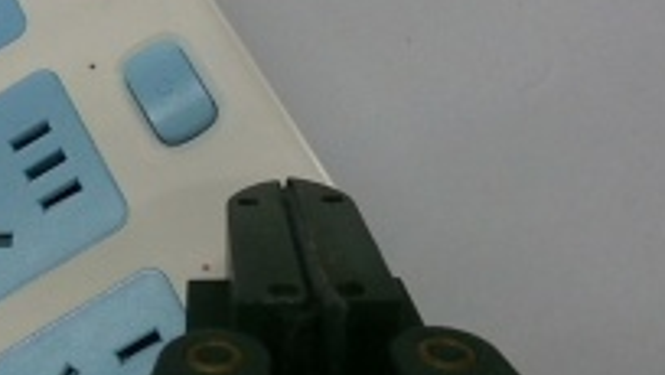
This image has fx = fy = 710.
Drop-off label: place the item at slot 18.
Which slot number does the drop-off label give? The label gives slot 18.
How much is the distance from the power strip at pixel (x=27, y=145) to the point at pixel (x=167, y=92)? 1.1 inches.
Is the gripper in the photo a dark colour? Yes, it is.
Could you check if the power strip at pixel (x=27, y=145) is closer to the camera than 2 inches? True or false? False.
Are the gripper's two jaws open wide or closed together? Closed together
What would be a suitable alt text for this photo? A black gripper hovers over a white power strip with blue sockets and a blue switch.
